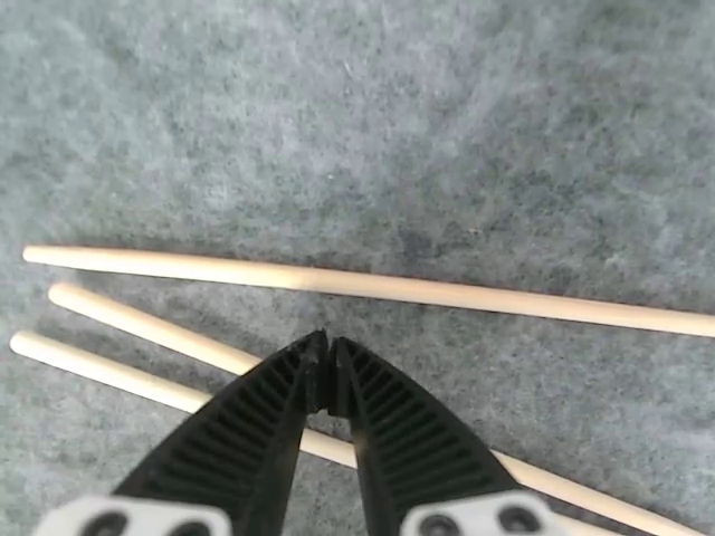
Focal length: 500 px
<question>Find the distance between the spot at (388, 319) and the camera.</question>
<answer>12.7 centimeters</answer>
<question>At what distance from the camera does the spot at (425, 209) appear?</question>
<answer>12.1 centimeters</answer>
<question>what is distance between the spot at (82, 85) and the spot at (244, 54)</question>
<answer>3.7 centimeters</answer>
